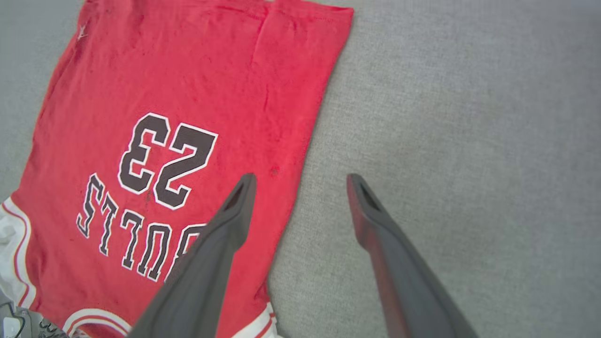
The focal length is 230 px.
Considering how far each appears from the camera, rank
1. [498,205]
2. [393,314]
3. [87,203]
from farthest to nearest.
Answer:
[87,203], [498,205], [393,314]

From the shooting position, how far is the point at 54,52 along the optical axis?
0.276m

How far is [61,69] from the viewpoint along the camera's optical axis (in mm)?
268

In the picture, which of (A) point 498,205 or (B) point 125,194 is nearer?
(A) point 498,205

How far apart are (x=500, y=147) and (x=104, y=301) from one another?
1.370 feet

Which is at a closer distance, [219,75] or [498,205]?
[498,205]

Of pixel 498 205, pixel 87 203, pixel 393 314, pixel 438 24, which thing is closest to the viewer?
pixel 393 314

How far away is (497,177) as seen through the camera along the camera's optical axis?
18.0 centimetres

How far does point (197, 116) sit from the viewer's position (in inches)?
8.92

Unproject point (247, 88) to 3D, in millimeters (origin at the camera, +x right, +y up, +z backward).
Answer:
(-51, 76, -221)

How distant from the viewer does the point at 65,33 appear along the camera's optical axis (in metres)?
0.277

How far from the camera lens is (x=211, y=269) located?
6.4 centimetres

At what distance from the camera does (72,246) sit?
0.247 m

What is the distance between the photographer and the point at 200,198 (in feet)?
0.715

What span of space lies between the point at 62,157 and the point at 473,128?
42.7 centimetres

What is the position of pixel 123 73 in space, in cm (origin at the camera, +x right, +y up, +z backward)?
(-19.6, 10.5, -24.9)

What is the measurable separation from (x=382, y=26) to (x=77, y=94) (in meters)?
0.347

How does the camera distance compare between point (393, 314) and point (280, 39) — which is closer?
point (393, 314)

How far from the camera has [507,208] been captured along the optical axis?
17.7cm

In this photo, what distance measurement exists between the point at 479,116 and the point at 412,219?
0.104m

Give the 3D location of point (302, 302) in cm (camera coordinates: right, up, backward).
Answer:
(0.2, -11.7, -19.6)

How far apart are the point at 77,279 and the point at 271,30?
349 millimetres

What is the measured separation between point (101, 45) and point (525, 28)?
0.448 metres
